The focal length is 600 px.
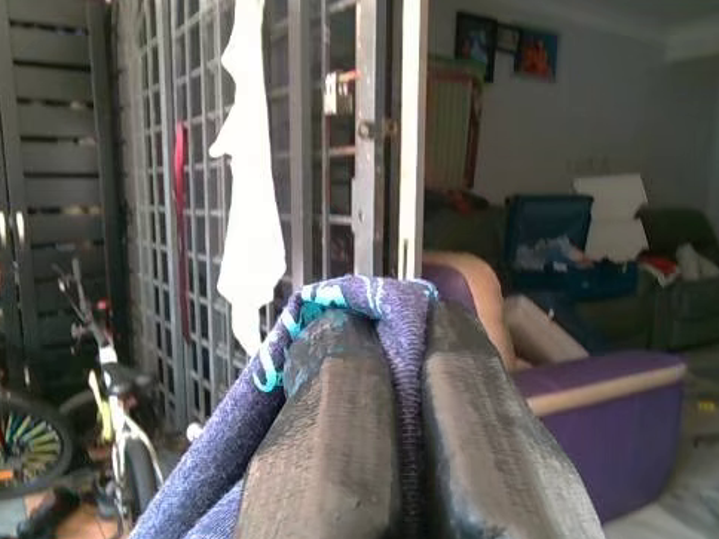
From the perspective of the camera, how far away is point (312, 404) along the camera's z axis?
0.07 meters

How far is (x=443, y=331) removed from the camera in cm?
8.4

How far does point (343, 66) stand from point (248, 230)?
407mm

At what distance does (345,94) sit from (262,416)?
40.85 inches

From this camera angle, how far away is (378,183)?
1.06 meters

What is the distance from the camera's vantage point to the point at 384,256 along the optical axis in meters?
1.14

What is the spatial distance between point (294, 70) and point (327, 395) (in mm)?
1125

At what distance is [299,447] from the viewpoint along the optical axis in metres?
0.06

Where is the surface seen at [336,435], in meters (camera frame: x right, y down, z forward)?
(-0.002, 0.017, 0.061)

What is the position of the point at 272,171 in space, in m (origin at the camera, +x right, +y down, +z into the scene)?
(-0.178, -0.199, 1.230)

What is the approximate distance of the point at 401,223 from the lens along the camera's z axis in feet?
3.75

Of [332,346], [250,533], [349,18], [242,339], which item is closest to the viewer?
[250,533]

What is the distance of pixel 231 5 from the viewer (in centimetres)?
135.6

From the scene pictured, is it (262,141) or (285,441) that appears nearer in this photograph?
(285,441)

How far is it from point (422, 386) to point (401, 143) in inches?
41.56

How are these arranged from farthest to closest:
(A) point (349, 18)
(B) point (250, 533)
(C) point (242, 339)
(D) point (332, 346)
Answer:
(C) point (242, 339) → (A) point (349, 18) → (D) point (332, 346) → (B) point (250, 533)

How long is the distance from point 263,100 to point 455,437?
120.9cm

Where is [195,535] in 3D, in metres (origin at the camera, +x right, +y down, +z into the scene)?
(-0.023, 0.037, 0.083)

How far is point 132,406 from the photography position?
1663 mm

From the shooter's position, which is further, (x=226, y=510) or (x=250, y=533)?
(x=226, y=510)

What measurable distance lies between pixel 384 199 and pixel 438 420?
41.24 inches

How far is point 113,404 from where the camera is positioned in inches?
65.80

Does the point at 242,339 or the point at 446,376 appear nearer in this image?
the point at 446,376
